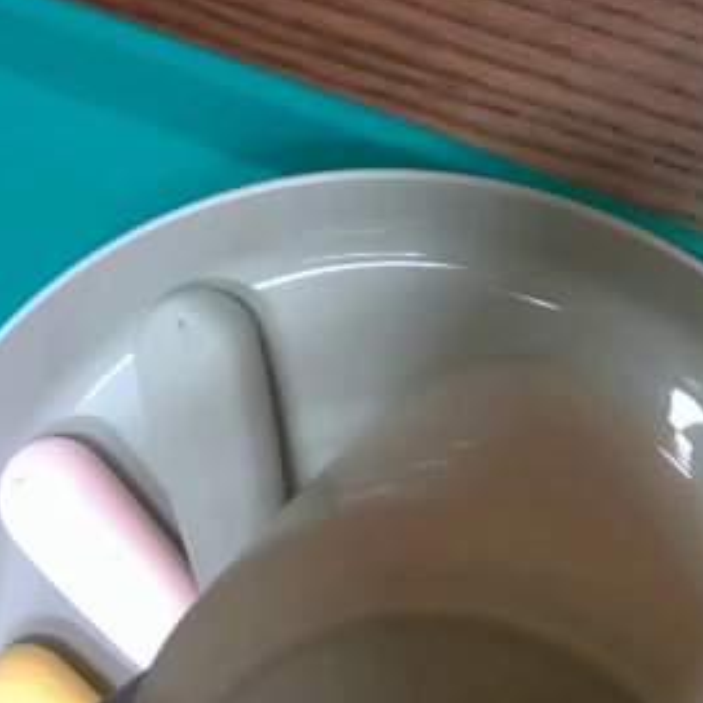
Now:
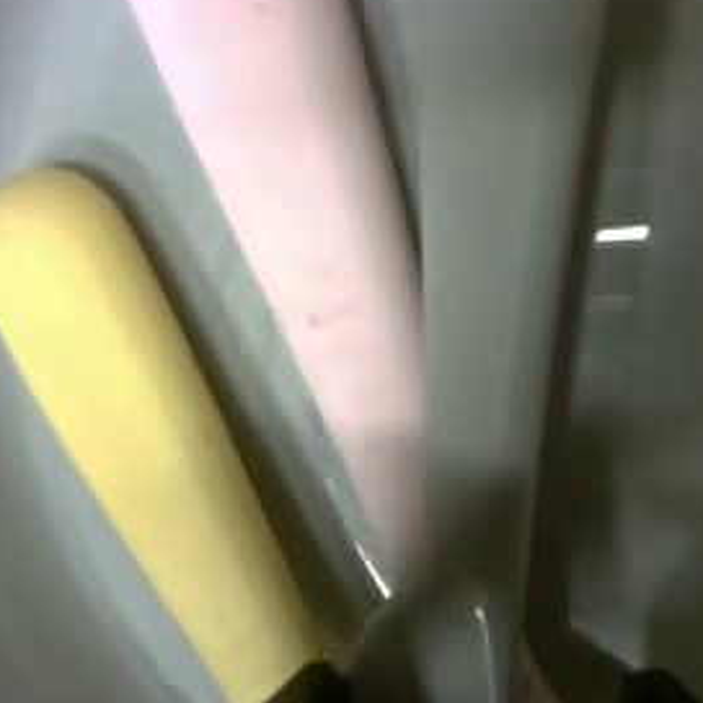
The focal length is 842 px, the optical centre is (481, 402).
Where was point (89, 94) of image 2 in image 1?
[25, 604]
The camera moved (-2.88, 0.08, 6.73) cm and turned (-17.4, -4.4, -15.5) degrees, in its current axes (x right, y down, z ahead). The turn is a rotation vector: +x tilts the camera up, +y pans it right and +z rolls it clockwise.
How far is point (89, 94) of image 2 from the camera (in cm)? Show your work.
In image 1: (25, 604)
Lens distortion: small
Without the rotation = (25, 604) rotated by (17.4, 4.4, 15.5) degrees = (105, 230)
Disparity in y = 230 - 94 = 136 px
Pixels from centre = 230 - 402 = -172 px
Depth = (focal length * move down - pixels from centre * move ahead) / disparity = (842 * 0.08 - (-172) * 6.73) / 136 = (67.36 - (-1157.56)) / 136 = 1224.92 / 136 = 9.0 cm
